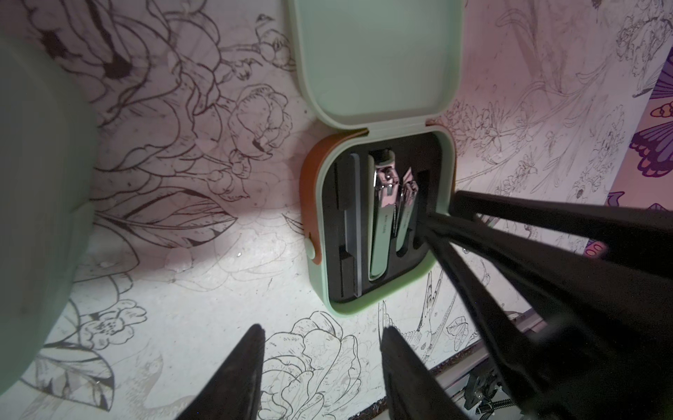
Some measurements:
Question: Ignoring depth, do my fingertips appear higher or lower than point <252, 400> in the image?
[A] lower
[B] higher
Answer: B

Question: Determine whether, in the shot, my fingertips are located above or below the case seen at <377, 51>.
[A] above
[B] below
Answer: B

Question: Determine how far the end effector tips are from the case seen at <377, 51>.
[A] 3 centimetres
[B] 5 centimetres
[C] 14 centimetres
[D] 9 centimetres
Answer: C

